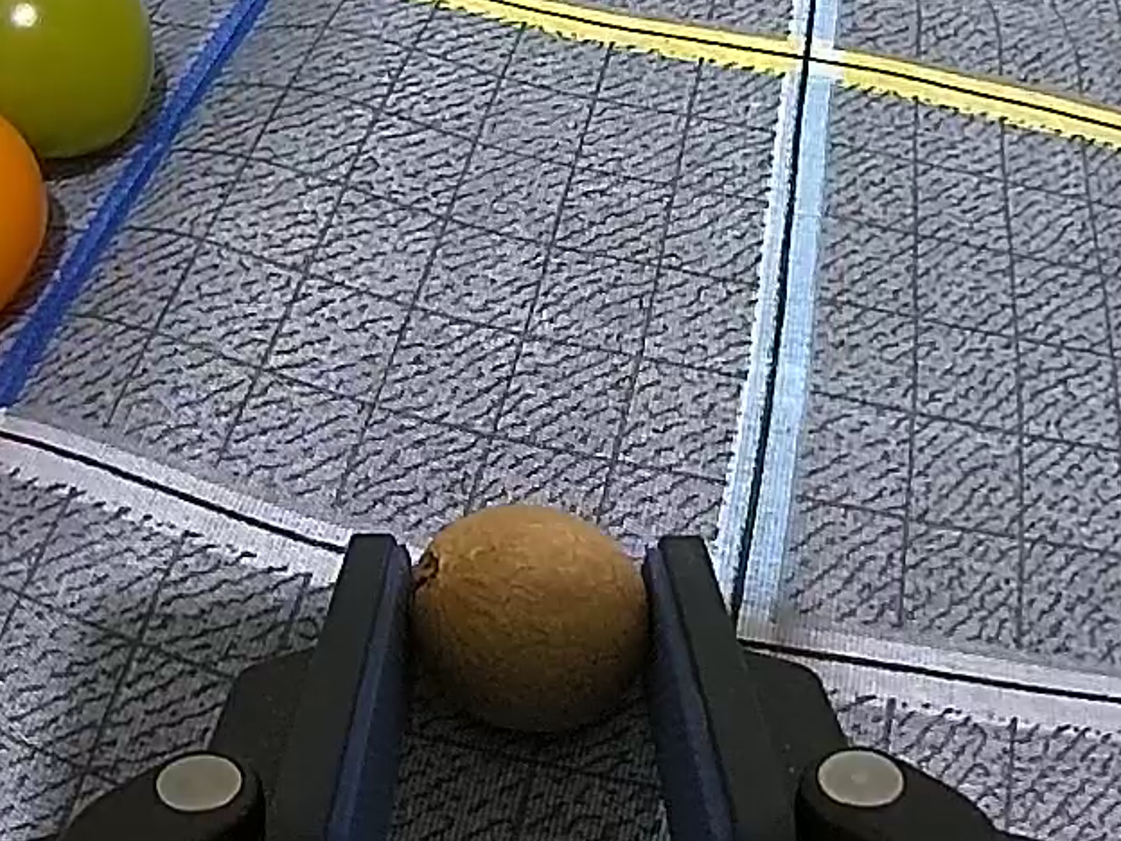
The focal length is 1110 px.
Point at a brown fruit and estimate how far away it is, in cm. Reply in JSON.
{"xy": [523, 597], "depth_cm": 10.6}
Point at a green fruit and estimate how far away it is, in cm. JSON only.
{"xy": [44, 38], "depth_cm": 15.5}
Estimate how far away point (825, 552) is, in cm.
13.2
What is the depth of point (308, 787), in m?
0.08
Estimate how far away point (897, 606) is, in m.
0.13
